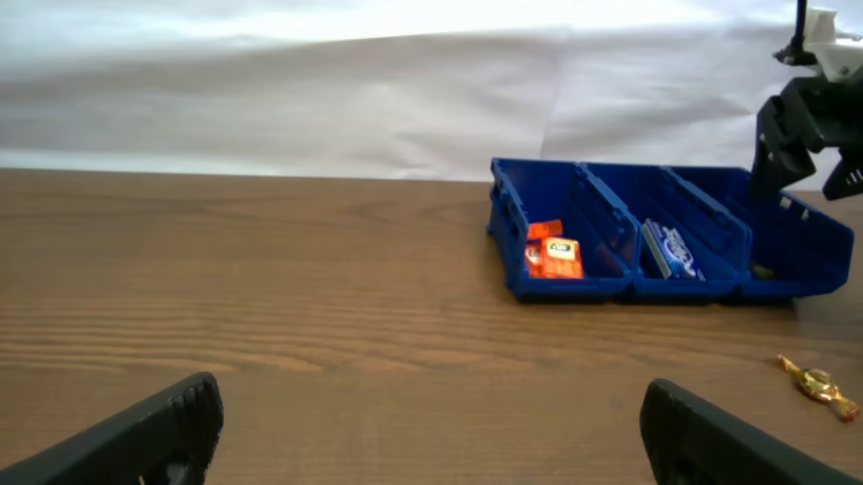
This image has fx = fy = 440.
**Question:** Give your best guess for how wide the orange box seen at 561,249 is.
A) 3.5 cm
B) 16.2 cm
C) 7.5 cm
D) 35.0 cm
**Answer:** A)

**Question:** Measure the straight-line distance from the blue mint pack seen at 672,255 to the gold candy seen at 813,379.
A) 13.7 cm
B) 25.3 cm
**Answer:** A)

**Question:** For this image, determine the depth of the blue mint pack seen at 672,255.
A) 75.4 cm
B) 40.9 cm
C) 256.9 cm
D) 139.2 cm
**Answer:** B)

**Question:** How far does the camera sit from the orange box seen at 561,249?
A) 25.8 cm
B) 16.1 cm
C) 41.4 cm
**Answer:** C)

